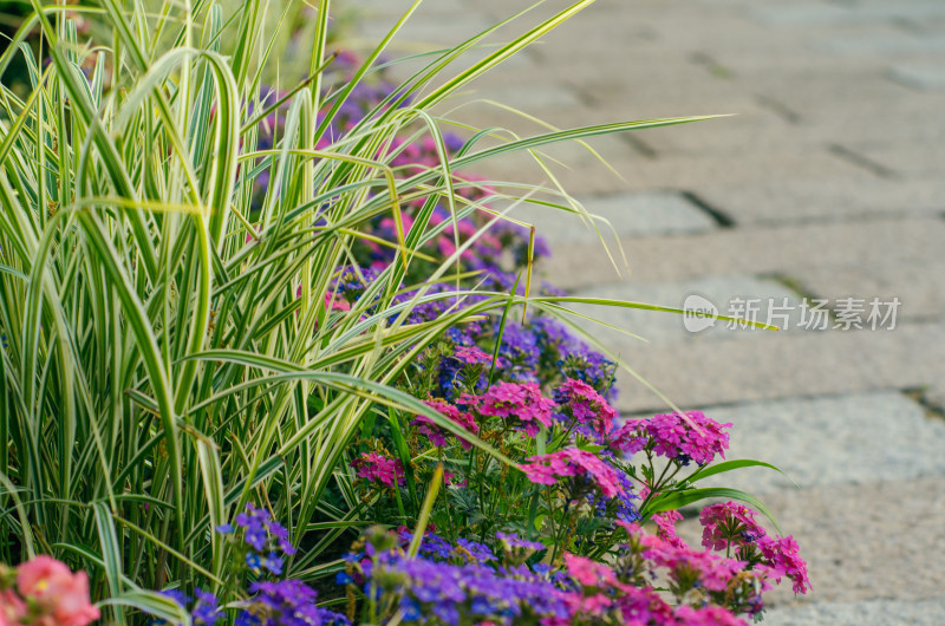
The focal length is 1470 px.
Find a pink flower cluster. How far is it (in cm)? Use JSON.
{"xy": [673, 437], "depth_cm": 70.8}
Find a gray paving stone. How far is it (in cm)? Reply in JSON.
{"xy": [678, 297], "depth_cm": 112.3}
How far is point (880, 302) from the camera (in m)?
1.130
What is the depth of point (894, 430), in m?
0.969
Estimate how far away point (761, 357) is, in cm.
106.2
